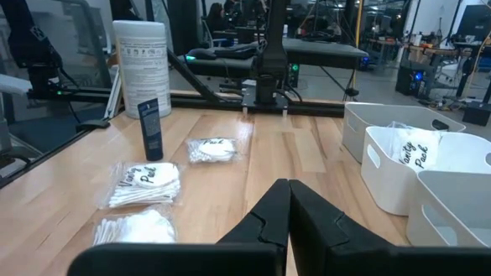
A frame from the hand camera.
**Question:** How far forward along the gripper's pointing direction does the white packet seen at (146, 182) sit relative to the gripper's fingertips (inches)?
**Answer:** About 8.7 inches.

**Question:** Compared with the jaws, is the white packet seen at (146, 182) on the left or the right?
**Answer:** Left.

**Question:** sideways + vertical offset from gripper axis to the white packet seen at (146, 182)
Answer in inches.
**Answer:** 6.7 inches left and 4.7 inches down.

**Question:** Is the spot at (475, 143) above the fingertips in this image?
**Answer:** Yes.

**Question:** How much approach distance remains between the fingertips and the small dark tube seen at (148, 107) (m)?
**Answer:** About 0.326 meters.

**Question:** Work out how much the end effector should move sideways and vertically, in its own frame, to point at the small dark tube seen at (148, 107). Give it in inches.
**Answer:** 7.8 inches left and 1.7 inches down.

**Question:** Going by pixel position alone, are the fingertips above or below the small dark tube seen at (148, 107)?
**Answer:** Below.

